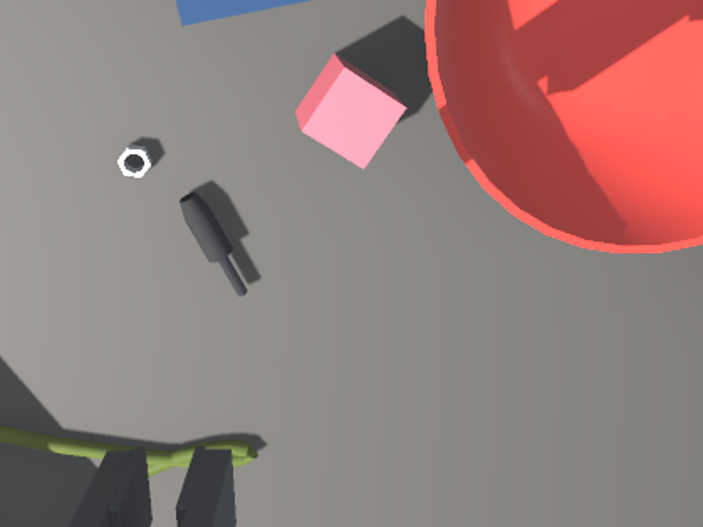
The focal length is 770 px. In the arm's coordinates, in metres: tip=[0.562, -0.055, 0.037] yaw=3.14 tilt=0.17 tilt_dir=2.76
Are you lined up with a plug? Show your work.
Plug: at (210, 237)
Spot straight below the gripper: (195, 242)
Error right in the picture ≈ 0.006 m
Error up in the picture ≈ 0.006 m
Picture right, in the arm's axes = (cos(yaw), sin(yaw)) = (cos(3.14), sin(3.14)) = (-1.000, 0.002)
Picture up, in the arm's axes = (-sin(yaw), cos(yaw)) = (-0.002, -1.000)
Move = error right × picture right + error up × picture up = 0.006 × (-1.000, 0.002) + 0.006 × (-0.002, -1.000) = (-0.006, -0.006) m
Goal = tip + move = (0.562, -0.055) + (-0.006, -0.006) = (0.556, -0.061) m
Length of the move = √((-0.006)² + (-0.006)²) = 0.008 m
Lined up (within 0.02 m)? 0.008 < 0.02, so yes
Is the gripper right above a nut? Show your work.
Nut: at (135, 170)
Spot straight below the gripper: (195, 242)
Error right in the picture ≈ -0.018 m
Error up in the picture ≈ 0.030 m
Picture right, in the arm's axes = (cos(yaw), sin(yaw)) = (cos(3.14), sin(3.14)) = (-1.000, 0.002)
Picture up, in the arm's axes = (-sin(yaw), cos(yaw)) = (-0.002, -1.000)
Move = error right × picture right + error up × picture up = -0.018 × (-1.000, 0.002) + 0.030 × (-0.002, -1.000) = (0.018, -0.030) m
Goal = tip + move = (0.562, -0.055) + (0.018, -0.030) = (0.580, -0.085) m
Length of the move = √(0.018² + (-0.030)²) = 0.035 m
Lined up (within 0.02 m)? 0.035 ≥ 0.02, so no
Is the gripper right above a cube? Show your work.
Cube: at (348, 111)
Spot straight below the gripper: (195, 242)
Error right in the picture ≈ 0.054 m
Error up in the picture ≈ 0.052 m
Picture right, in the arm's axes = (cos(yaw), sin(yaw)) = (cos(3.14), sin(3.14)) = (-1.000, 0.002)
Picture up, in the arm's axes = (-sin(yaw), cos(yaw)) = (-0.002, -1.000)
Move = error right × picture right + error up × picture up = 0.054 × (-1.000, 0.002) + 0.052 × (-0.002, -1.000) = (-0.054, -0.052) m
Goal = tip + move = (0.562, -0.055) + (-0.054, -0.052) = (0.508, -0.107) m
Length of the move = √((-0.054)² + (-0.052)²) = 0.075 m
Lined up (within 0.02 m)? 0.075 ≥ 0.02, so no
